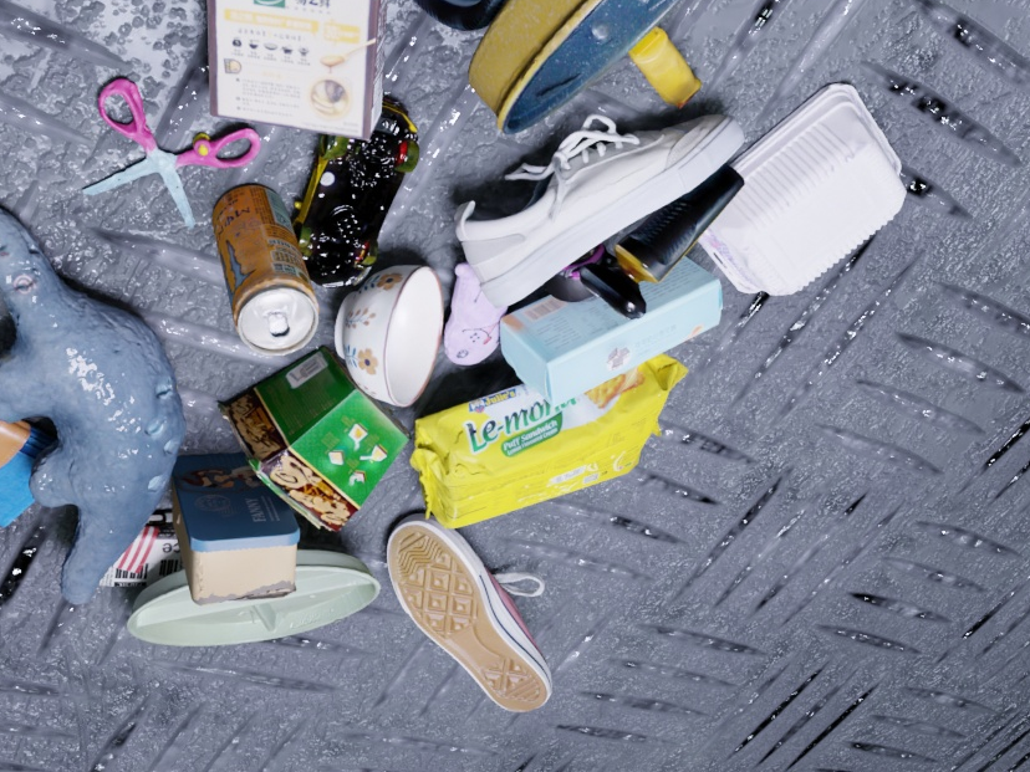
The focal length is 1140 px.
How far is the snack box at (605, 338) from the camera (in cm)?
95.1
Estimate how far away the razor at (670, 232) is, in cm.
91.0
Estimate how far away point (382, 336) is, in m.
0.882
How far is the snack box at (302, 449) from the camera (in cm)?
95.1
